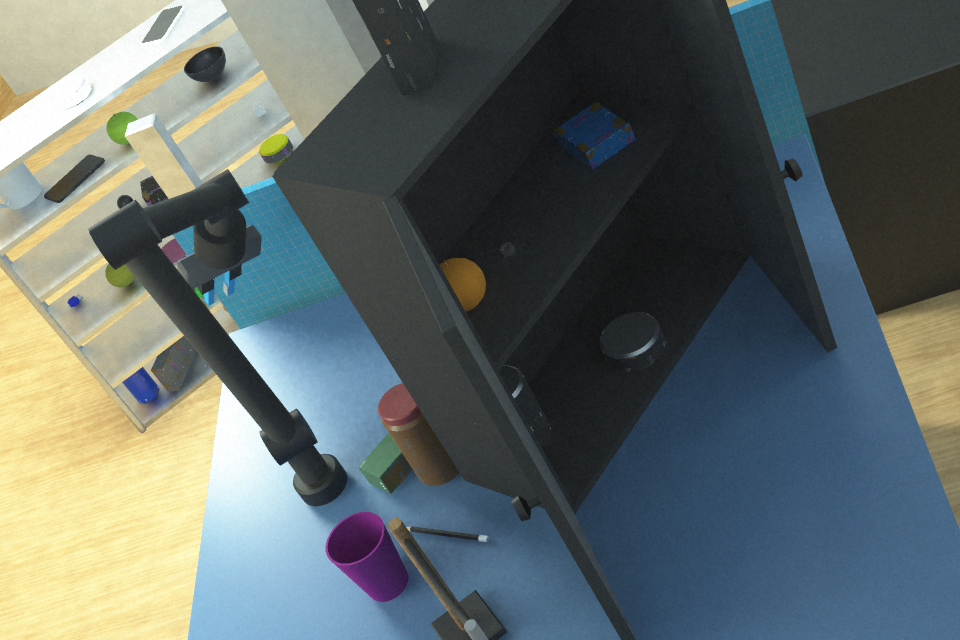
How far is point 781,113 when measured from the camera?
2.143 metres

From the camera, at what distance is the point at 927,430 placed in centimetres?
261.2

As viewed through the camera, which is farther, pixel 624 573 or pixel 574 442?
pixel 574 442

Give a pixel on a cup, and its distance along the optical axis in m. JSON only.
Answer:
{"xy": [377, 567], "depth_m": 1.712}

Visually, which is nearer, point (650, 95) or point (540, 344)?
point (650, 95)

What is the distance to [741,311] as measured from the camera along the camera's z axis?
74.08 inches

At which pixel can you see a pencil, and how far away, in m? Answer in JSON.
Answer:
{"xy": [449, 534], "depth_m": 1.794}

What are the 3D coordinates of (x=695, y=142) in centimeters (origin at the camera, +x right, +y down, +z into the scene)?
(28.5, -23.5, 182.4)

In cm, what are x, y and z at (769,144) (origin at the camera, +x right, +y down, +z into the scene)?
(32.5, -19.7, 154.9)

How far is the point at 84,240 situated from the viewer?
3.361 metres

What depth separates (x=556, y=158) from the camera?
5.919ft

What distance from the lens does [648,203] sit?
198.7 cm

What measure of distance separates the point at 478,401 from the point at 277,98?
2.023 m

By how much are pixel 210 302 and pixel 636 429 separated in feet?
2.353

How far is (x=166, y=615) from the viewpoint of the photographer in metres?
3.054

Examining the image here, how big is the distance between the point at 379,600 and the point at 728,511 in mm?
459

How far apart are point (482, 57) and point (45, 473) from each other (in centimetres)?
245.8

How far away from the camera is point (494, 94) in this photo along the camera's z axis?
1762 mm

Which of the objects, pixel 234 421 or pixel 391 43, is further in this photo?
pixel 234 421
